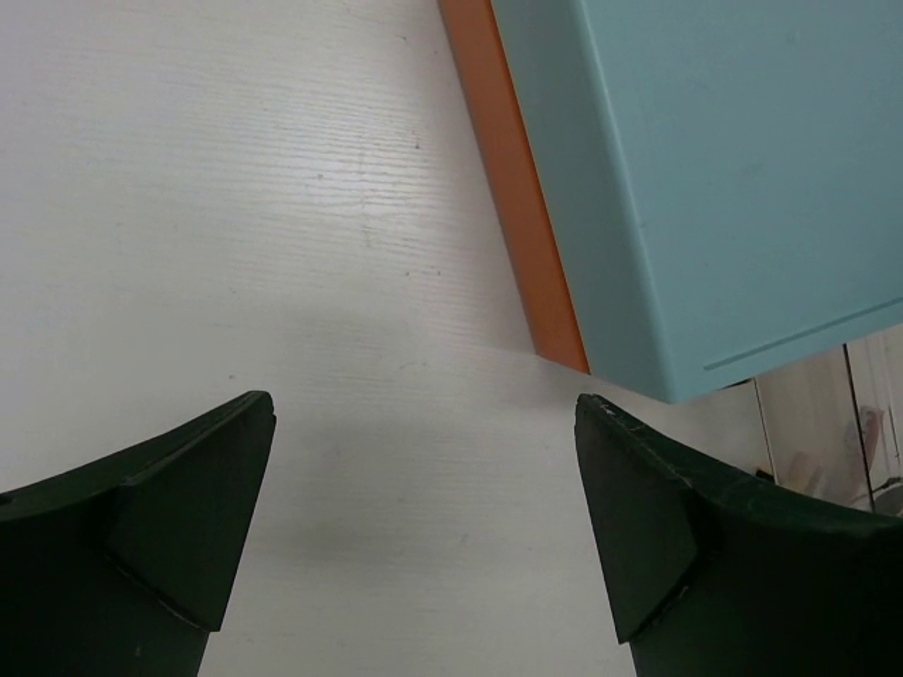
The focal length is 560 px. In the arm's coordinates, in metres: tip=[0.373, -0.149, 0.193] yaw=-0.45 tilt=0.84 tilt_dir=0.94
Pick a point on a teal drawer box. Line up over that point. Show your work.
Teal drawer box: at (716, 140)
Where the gripper would land: (372, 354)
Gap right in the picture ≈ 0.111 m
Gap up in the picture ≈ 0.087 m
Picture right, in the arm's axes = (cos(yaw), sin(yaw)) = (cos(-0.45), sin(-0.45)) = (0.900, -0.435)
Picture up, in the arm's axes = (-sin(yaw), cos(yaw)) = (0.435, 0.900)
Move = gap right · picture right + gap up · picture up = 0.111 · (0.900, -0.435) + 0.087 · (0.435, 0.900) = (0.138, 0.030) m
Target = tip + move = (0.373, -0.149) + (0.138, 0.030) = (0.511, -0.119) m
Distance to move = √(0.138² + 0.030²) = 0.141 m
Lined up already (within 0.02 m)? 0.141 ≥ 0.02, so no
